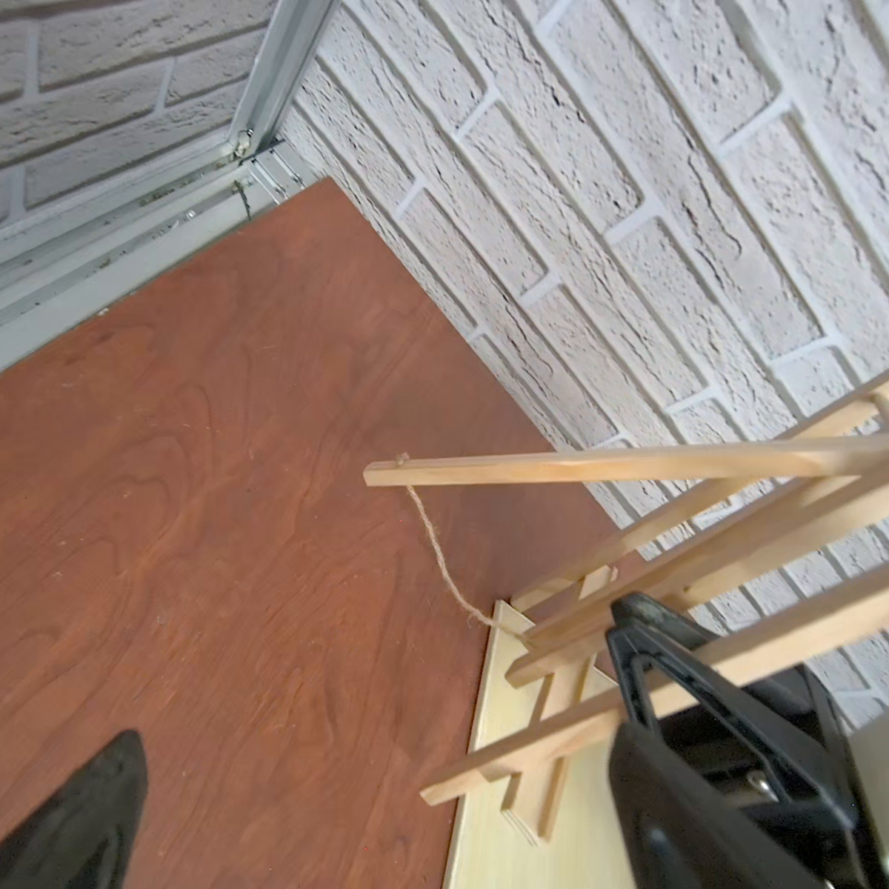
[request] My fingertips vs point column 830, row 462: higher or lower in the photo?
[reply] lower
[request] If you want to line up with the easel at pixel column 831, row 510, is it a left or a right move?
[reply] right
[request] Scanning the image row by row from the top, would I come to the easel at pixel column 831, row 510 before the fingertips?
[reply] yes
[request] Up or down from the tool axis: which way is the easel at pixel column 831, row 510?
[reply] down
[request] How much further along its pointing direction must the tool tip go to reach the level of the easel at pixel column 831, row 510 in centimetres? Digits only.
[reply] 12.5
